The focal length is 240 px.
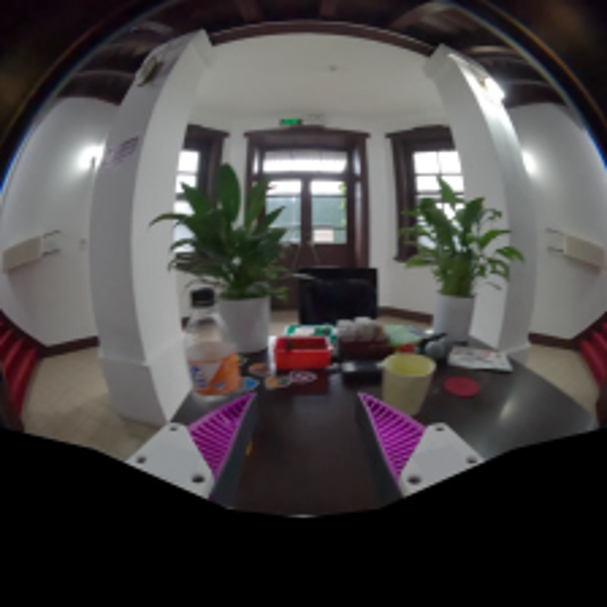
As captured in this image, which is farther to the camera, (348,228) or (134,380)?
(348,228)

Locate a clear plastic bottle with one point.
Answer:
(207, 348)

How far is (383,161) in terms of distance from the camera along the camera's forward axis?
3301 millimetres

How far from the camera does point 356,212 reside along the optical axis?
3.654 meters

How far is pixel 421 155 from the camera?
300.5cm

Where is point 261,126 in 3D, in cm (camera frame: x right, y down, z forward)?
(-71.4, -289.3, 303.2)

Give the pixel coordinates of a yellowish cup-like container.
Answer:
[407, 378]

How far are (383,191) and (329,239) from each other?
4.109 feet

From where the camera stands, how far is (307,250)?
389.1 cm

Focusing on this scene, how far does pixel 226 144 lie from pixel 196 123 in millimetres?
689

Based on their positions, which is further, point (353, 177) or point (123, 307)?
point (353, 177)

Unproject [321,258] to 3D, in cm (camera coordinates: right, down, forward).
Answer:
(27.0, -72.8, 392.6)

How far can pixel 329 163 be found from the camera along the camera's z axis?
11.775ft

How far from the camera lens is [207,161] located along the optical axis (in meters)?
3.084

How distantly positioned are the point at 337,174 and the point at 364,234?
3.867 feet

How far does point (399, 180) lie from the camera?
10.849ft

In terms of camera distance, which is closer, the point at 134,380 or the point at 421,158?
the point at 134,380

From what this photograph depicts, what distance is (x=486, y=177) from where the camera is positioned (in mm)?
1068

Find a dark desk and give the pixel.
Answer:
(312, 448)

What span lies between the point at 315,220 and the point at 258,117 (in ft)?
6.968
